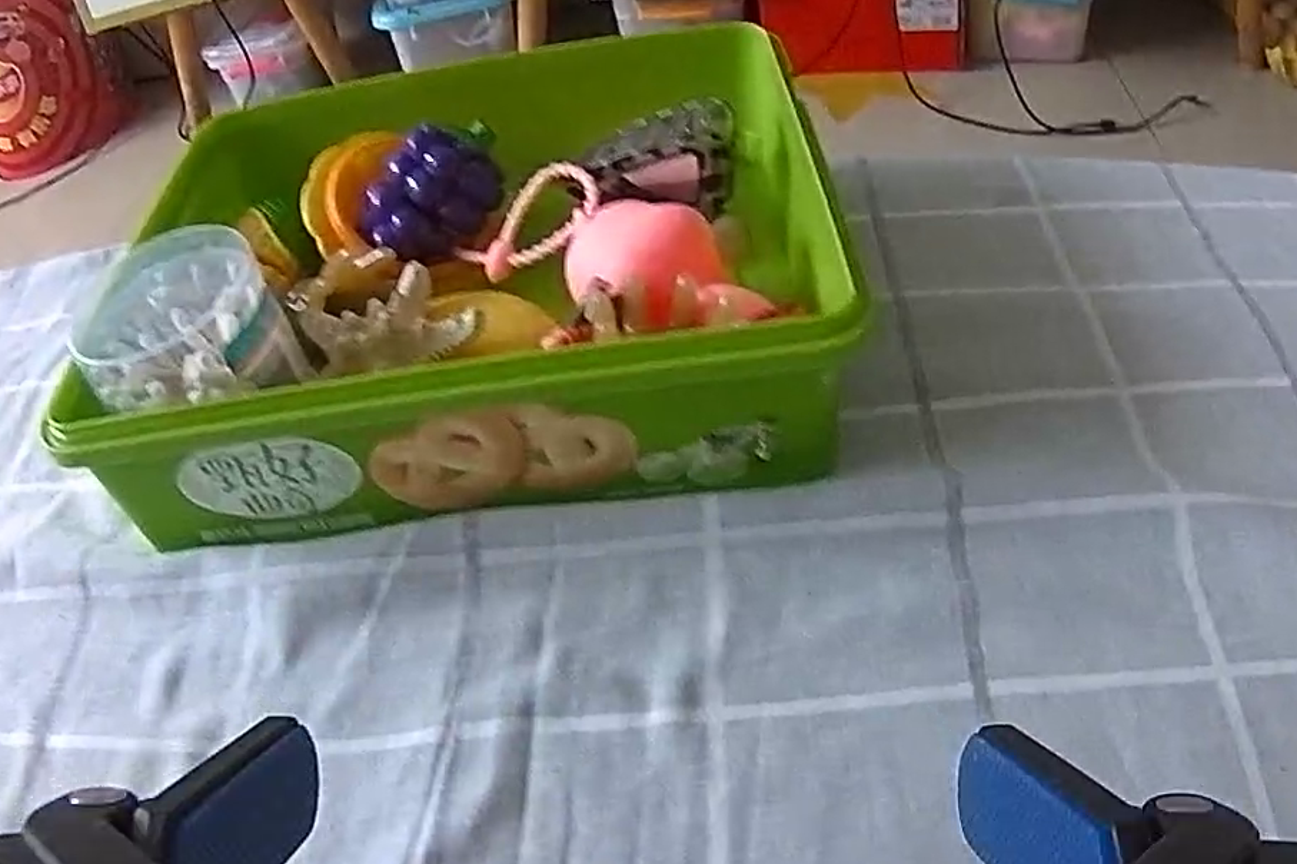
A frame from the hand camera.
The pink round toy at [624, 245] is the target; the vertical direction the grey-and-white checked cloth at [639, 756] needs to travel in the image is up.
The grey-and-white checked cloth at [639, 756] is the target; the vertical direction the green plastic box at [671, 414] needs to travel in the image is down.
